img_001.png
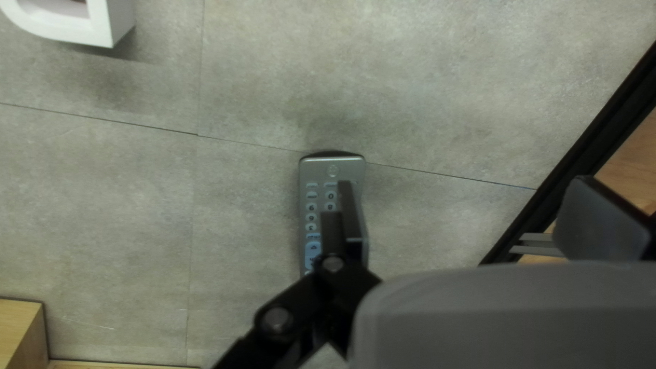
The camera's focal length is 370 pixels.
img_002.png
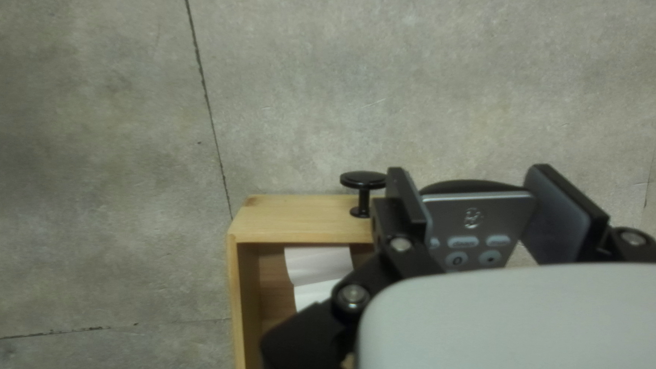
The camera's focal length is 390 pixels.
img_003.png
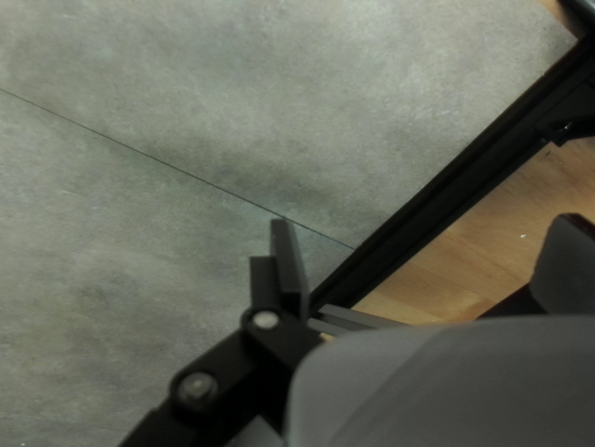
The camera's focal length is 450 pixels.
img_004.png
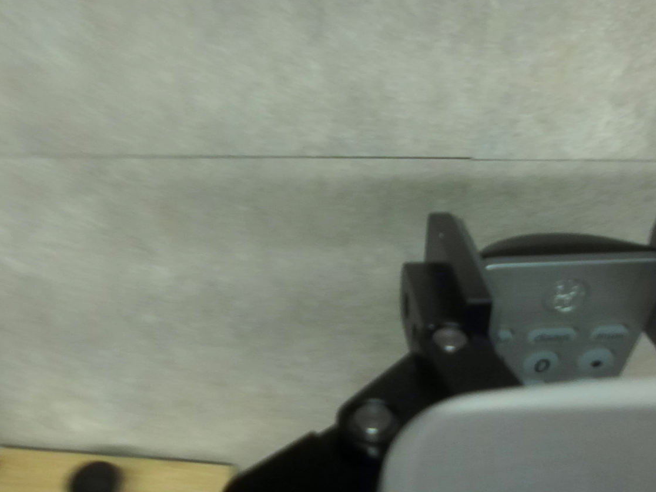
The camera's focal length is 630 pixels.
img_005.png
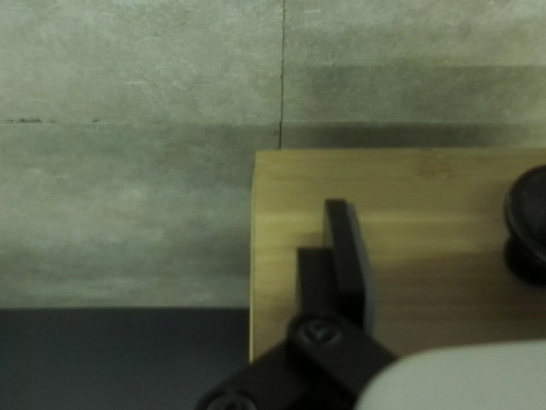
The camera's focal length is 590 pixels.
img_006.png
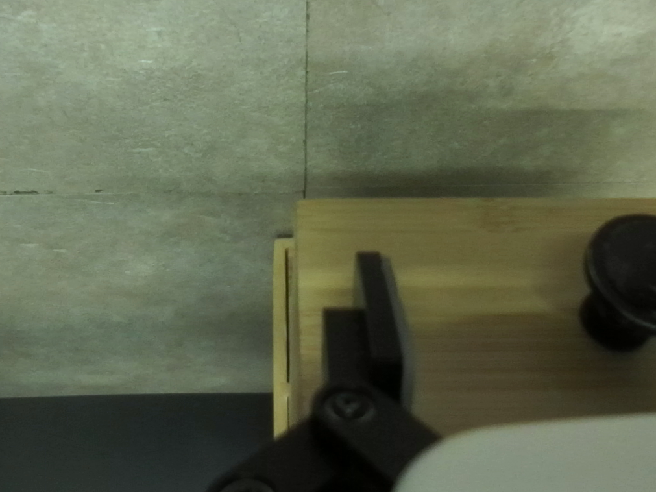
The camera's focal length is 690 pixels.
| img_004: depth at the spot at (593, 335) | 6.6 inches |
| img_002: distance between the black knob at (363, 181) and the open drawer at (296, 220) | 1.9 inches |
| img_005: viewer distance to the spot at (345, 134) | 12.4 inches |
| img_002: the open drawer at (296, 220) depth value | 9.4 inches |
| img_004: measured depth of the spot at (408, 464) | 3.0 inches |
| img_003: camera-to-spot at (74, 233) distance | 10.1 inches |
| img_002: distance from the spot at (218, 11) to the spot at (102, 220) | 7.0 inches |
